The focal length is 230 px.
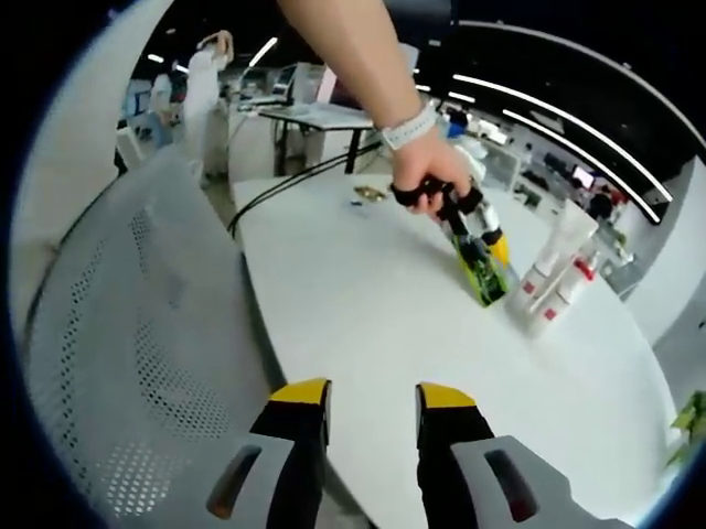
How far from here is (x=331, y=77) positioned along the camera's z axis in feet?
1.99

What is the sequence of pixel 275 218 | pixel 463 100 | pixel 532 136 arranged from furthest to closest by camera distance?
1. pixel 463 100
2. pixel 532 136
3. pixel 275 218

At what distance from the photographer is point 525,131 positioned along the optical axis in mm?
3261

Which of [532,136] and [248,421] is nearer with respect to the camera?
[248,421]

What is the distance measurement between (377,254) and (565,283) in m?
0.27

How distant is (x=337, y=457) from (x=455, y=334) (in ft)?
0.61

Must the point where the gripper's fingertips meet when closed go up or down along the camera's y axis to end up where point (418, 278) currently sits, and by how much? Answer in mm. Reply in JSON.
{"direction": "up", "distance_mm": 51}

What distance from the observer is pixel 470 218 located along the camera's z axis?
0.28m

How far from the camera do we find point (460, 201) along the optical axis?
0.27 meters

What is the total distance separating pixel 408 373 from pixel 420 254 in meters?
0.20

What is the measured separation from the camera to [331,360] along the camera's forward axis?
19.8 centimetres

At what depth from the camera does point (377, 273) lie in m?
0.30

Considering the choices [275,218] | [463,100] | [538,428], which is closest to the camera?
[538,428]

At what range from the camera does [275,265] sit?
270 mm

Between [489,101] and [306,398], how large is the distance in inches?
218.71

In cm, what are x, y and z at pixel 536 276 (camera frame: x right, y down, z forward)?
(23.1, 0.1, 26.0)

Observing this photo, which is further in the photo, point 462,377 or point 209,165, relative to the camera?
point 209,165

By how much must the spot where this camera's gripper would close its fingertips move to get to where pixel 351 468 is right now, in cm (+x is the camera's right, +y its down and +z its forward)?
(-2.4, 9.0, 0.3)

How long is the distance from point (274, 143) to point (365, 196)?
1511mm

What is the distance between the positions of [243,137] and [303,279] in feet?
5.67

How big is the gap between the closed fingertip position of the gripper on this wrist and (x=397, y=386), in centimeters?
8.1

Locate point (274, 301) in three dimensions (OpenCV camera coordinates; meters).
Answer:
(-0.099, 0.027, 0.231)

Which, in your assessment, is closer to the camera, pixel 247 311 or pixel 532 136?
pixel 247 311

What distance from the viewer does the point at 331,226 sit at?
1.174 ft

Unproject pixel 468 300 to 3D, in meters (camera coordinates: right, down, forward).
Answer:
(0.140, 0.035, 0.303)

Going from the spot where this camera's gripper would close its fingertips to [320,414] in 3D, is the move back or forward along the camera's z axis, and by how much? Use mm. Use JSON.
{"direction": "back", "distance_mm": 52}

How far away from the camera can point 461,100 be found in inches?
144.36
